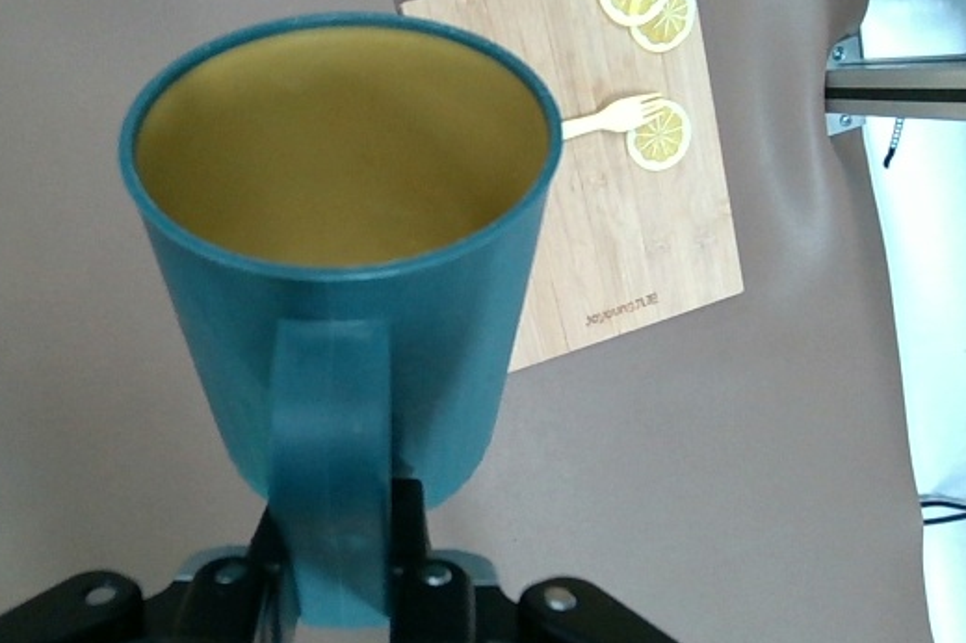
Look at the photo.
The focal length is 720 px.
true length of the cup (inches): 4.2
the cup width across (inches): 2.7
